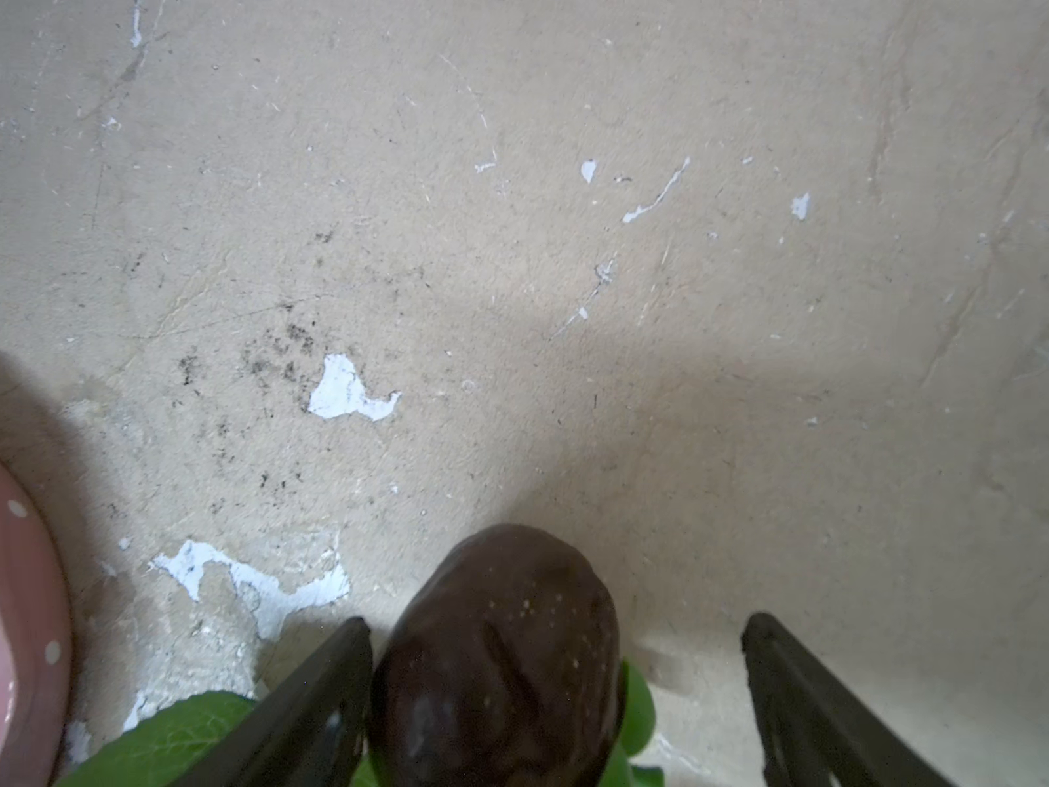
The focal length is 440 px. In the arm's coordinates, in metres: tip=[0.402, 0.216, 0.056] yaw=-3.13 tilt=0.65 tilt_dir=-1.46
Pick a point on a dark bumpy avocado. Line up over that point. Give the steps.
Dark bumpy avocado: pixel (496, 692)
Going straight down, the gripper lands at: (555, 645)
Error right in the image ≈ -0.010 m
Error up in the image ≈ -0.004 m
Image right, in the arm's axes = (cos(yaw), sin(yaw)) = (cos(-3.13), sin(-3.13)) = (-1.000, -0.012)
Image up, in the arm's axes = (-sin(yaw), cos(yaw)) = (0.012, -1.000)
Move = error right · image right + error up · image up = -0.010 · (-1.000, -0.012) + (-0.004) · (0.012, -1.000) = (0.010, 0.004) m
Goal = tip + move = (0.402, 0.216) + (0.010, 0.004) = (0.412, 0.220) m
Distance to move = √(0.010² + 0.004²) = 0.011 m
Already lined up (within 0.02 m)? 0.011 < 0.02, so yes
